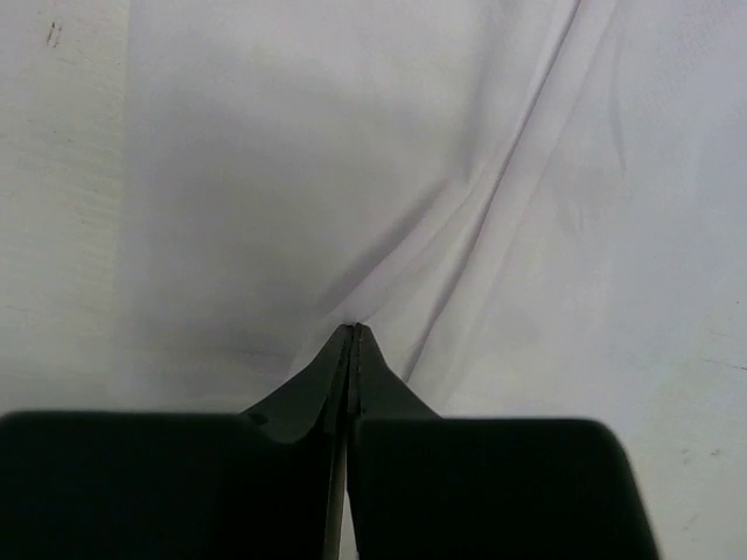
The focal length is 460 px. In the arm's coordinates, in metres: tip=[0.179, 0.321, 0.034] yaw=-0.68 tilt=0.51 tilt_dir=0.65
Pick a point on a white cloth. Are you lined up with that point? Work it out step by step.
White cloth: at (502, 183)
Where the gripper would land: (348, 308)
Error right in the image ≈ 0.055 m
Error up in the image ≈ 0.045 m
Image right, in the arm's axes = (cos(yaw), sin(yaw)) = (cos(-0.68), sin(-0.68)) = (0.778, -0.629)
Image up, in the arm's axes = (-sin(yaw), cos(yaw)) = (0.629, 0.778)
Move = error right × image right + error up × image up = 0.055 × (0.778, -0.629) + 0.045 × (0.629, 0.778) = (0.071, 0.000) m
Goal = tip + move = (0.179, 0.321) + (0.071, 0.000) = (0.250, 0.321) m
Length of the move = √(0.071² + 0.000²) = 0.071 m
Lined up (within 0.02 m)? 0.071 ≥ 0.02, so no
